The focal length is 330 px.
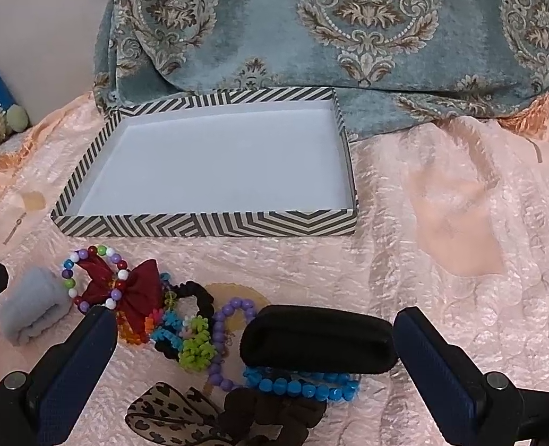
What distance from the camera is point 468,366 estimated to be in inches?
2.80

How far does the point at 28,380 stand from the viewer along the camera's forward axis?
5.8 centimetres

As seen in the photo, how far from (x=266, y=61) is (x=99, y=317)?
45.3 cm

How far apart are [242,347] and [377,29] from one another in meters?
0.440

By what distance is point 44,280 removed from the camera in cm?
24.4

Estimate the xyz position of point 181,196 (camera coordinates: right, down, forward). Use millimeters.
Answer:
(-104, -29, 356)

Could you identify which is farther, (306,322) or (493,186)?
(493,186)

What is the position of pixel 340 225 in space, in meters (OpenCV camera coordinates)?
(0.059, 0.003, 0.291)

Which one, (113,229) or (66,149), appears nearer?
(113,229)

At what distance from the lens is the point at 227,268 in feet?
0.953

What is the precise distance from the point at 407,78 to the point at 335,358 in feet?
1.314

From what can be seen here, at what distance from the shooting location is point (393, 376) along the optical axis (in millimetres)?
202

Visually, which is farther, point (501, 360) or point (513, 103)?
point (513, 103)

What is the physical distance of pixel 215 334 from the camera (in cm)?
24.0

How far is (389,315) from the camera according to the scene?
23.6 cm

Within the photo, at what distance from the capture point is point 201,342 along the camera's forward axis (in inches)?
8.82

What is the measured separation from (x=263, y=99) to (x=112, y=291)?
32.4cm

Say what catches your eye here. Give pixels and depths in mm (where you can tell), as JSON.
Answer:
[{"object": "black oblong case", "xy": [317, 340], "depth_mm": 199}, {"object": "blue bead bracelet", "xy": [301, 387]}, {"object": "striped box", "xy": [205, 224], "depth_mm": 298}, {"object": "grey knitted roll", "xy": [35, 313], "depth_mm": 230}, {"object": "purple bead bracelet", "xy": [229, 310]}, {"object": "coloured bead bracelet", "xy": [120, 286]}]
